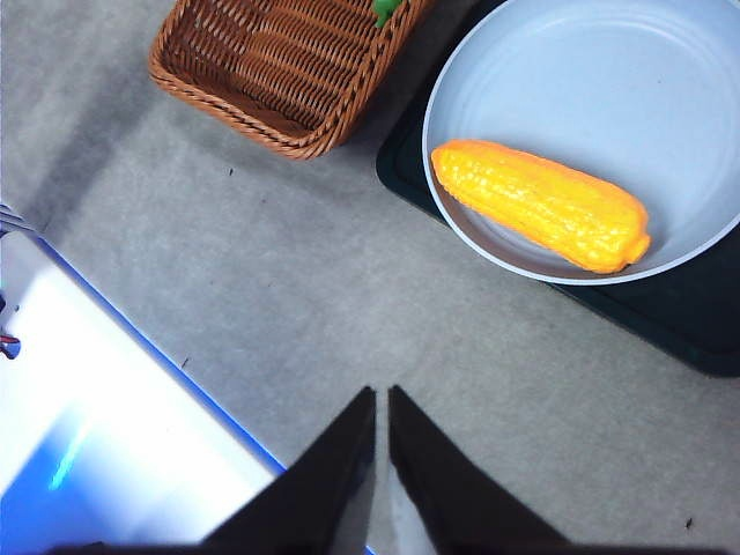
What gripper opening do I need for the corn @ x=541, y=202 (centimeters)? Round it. 5 cm
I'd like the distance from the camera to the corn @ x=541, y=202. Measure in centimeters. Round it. 29 cm
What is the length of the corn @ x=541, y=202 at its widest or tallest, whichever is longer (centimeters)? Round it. 14 cm
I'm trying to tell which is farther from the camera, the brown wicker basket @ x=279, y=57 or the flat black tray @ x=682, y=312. the brown wicker basket
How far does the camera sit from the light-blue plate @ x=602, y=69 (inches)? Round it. 13 in
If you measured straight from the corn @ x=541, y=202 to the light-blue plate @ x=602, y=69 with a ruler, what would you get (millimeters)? 113 mm
